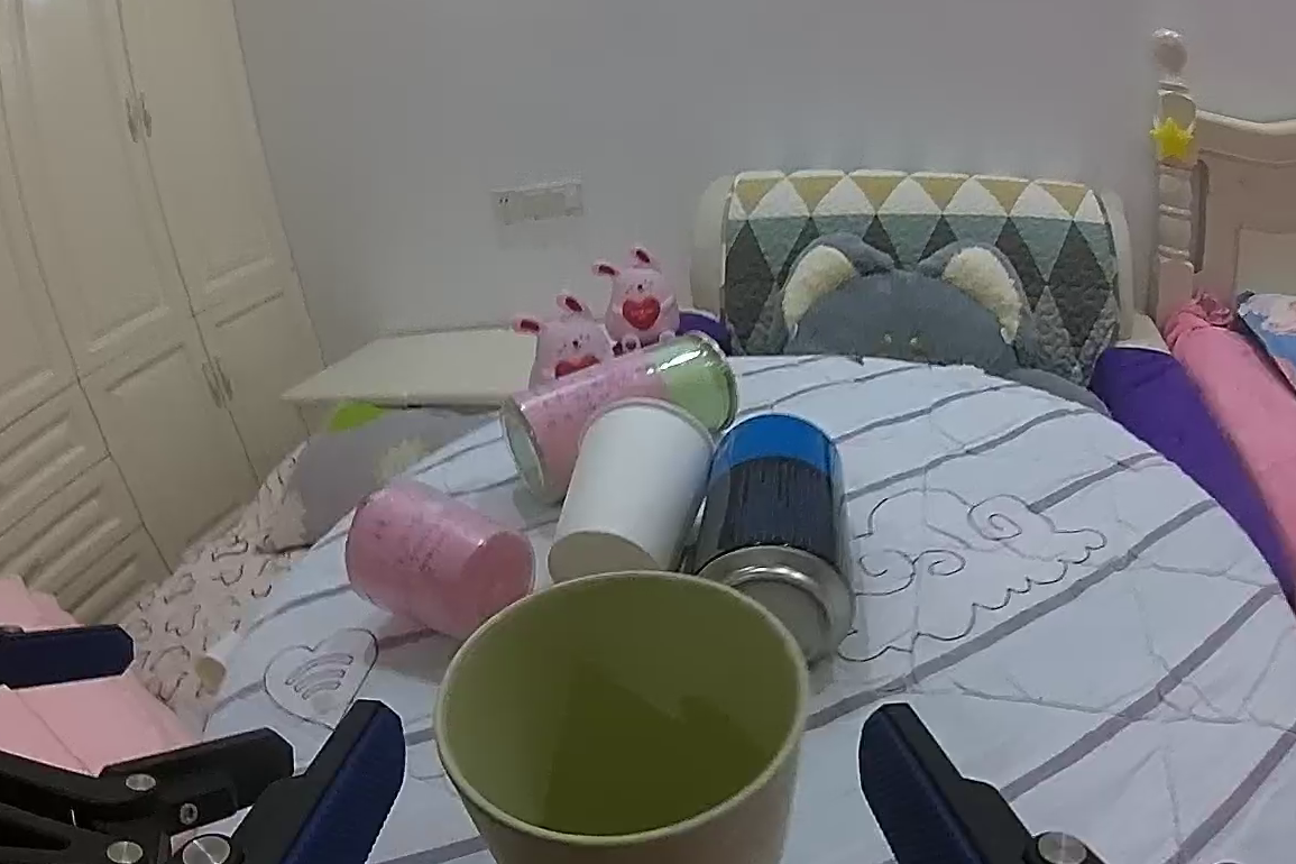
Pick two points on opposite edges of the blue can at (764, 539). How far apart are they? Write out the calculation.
True span: about 6.2 cm
Endpoints: (693, 544), (849, 534)
Apparent span = sqrt((849 - 693)^2 + (544 - 534)^2) = 156 px
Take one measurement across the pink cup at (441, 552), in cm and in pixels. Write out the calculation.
True span: about 5.5 cm
Endpoints: (413, 618), (463, 503)
Apparent span = sqrt((463 - 413)^2 + (618 - 503)^2) = 125 px
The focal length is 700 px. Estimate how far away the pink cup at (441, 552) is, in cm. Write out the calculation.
Distance from the camera = focal length * true span / apparent span = 700 * 5.5 / 125 = 30.8 cm
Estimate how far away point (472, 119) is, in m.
1.335
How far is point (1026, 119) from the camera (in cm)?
87.0
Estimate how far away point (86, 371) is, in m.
1.330
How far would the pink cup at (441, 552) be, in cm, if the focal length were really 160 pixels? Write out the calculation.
Distance from the camera = focal length * true span / apparent span = 160 * 5.5 / 125 = 7.0 cm
